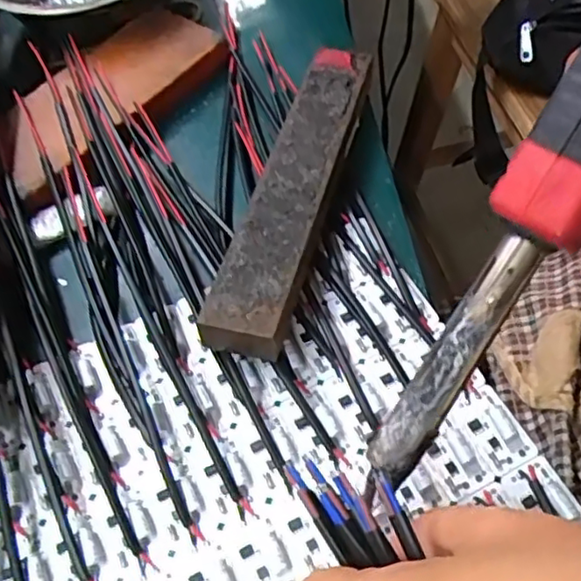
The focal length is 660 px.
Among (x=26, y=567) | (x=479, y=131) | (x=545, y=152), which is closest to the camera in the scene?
(x=545, y=152)

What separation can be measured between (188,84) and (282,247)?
5.81 inches

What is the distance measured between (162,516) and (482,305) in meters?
0.14

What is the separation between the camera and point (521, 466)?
24.4 centimetres

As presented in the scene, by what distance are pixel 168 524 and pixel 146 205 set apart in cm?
15.5

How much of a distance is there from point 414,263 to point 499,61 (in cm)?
45.7

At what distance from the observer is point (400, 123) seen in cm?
98.2

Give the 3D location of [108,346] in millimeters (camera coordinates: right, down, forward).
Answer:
(-78, 24, 294)

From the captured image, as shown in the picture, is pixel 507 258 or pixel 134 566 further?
pixel 134 566

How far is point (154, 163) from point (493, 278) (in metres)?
0.21

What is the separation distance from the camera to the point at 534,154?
0.19 m

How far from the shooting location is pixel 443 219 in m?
1.06

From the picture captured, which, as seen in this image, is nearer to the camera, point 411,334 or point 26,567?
point 26,567

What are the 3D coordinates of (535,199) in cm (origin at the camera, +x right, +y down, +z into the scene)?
(7.0, -2.6, 18.5)

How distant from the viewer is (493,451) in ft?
0.81

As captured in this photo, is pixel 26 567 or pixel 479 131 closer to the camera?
pixel 26 567

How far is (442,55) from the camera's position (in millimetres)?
852

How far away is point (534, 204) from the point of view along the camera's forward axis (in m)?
0.19

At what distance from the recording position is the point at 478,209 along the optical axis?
1.08 meters

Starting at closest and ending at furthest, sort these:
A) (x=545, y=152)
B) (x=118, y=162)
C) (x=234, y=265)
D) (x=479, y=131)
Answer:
(x=545, y=152), (x=234, y=265), (x=118, y=162), (x=479, y=131)

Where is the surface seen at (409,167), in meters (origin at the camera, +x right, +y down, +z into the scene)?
(0.180, -0.184, 0.992)

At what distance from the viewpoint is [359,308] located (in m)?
0.29

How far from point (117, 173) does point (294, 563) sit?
0.687 ft
